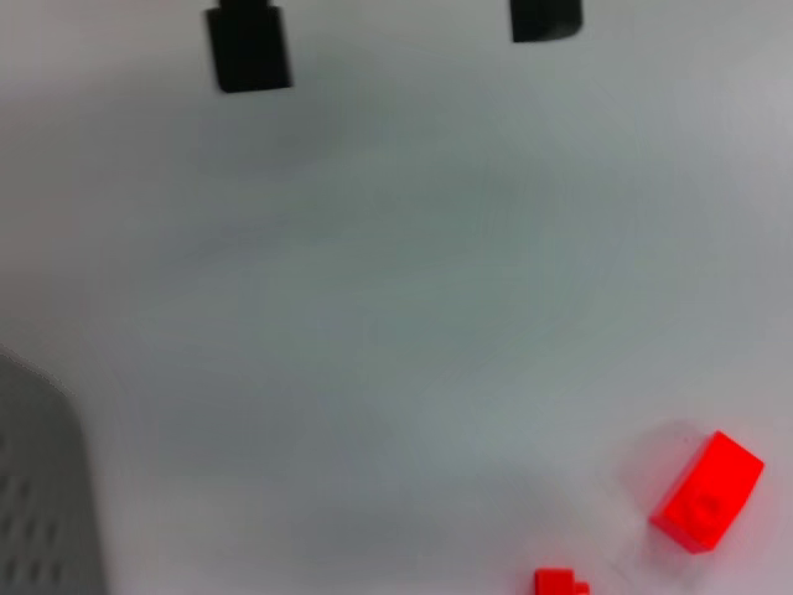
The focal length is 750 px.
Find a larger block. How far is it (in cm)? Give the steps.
Location: (706, 490)
Endpoints: (675, 542), (744, 448)
Size in the image = sqrt((744 - 675)**2 + (542 - 448)**2) = 117 px
True size ~ 3.2 cm
Depth = focal length * true size / size in the image = 750 * 3.2 / 117 = 20.5 cm
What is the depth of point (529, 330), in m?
0.240
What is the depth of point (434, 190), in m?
0.262
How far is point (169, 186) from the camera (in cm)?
27.4
